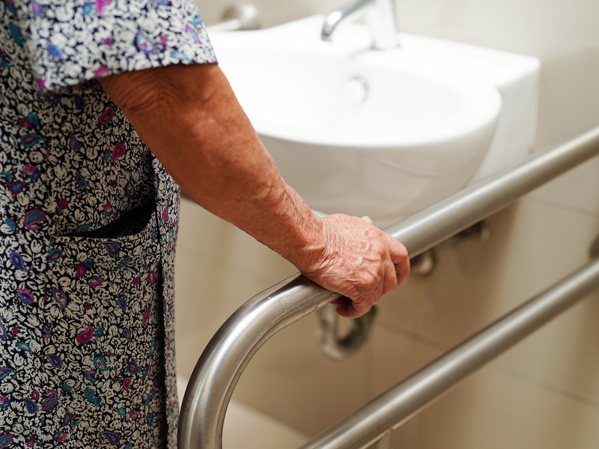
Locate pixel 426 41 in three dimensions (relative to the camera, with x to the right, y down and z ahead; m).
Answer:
(0.18, -0.26, 1.10)

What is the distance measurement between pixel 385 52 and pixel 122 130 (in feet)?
1.82

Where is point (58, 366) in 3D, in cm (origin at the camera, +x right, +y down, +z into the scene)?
(-20, 12, 63)

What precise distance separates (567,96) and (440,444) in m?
0.65

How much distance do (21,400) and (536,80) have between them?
0.74m

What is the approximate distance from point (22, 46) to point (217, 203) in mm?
164

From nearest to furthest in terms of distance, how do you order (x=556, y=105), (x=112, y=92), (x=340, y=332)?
(x=112, y=92) < (x=556, y=105) < (x=340, y=332)

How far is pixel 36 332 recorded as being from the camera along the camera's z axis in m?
0.61

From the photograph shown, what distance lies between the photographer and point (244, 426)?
1.53m

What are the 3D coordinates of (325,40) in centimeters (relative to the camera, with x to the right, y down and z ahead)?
(3, -24, 99)

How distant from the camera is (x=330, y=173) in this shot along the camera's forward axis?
2.67 ft

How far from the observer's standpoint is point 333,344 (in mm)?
1304

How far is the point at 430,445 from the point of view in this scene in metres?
1.36

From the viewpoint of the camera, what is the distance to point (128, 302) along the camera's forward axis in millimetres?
653

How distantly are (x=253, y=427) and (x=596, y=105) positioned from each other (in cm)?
91

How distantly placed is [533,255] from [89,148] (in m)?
0.75

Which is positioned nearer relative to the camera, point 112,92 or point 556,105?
point 112,92

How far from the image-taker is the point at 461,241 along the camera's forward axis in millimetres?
1167

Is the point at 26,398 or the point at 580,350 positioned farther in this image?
the point at 580,350

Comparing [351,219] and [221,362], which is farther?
[351,219]

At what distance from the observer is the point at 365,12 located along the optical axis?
106cm

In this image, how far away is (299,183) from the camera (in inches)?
33.4

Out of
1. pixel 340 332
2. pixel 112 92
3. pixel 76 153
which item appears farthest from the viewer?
pixel 340 332
